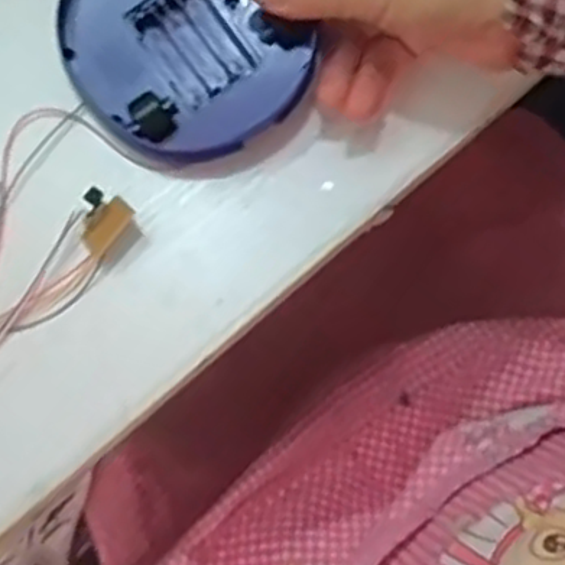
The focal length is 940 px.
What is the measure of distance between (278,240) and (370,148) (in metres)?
0.059

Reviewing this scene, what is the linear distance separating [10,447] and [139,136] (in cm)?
13.7

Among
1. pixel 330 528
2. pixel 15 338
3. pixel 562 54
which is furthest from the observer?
pixel 330 528

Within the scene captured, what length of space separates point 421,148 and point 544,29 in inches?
3.53

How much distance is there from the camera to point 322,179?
1.358 ft

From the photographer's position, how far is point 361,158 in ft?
1.364

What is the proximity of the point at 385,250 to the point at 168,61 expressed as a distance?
0.236 metres

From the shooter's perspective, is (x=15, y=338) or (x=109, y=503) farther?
(x=109, y=503)

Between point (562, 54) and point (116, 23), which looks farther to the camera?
point (116, 23)

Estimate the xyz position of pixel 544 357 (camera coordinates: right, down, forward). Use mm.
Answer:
(158, 45, 572)

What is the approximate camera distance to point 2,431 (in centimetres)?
38.6

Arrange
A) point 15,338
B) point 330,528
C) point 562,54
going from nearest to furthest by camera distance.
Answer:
point 562,54 → point 15,338 → point 330,528

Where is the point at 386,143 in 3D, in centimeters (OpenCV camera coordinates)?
(4.7, -6.2, 41.6)

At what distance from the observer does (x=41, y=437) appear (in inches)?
15.22

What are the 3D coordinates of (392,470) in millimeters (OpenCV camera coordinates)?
(68, 115, 589)

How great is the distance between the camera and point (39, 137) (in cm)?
41.3

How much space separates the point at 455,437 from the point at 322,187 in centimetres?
19.1

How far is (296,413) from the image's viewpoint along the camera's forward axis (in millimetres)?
585

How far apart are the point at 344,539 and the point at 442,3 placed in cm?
31.0

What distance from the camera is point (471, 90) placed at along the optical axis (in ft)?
1.349

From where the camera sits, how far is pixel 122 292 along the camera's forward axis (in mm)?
404

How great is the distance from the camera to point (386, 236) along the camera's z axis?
0.600 metres

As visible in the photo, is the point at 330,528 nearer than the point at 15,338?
No
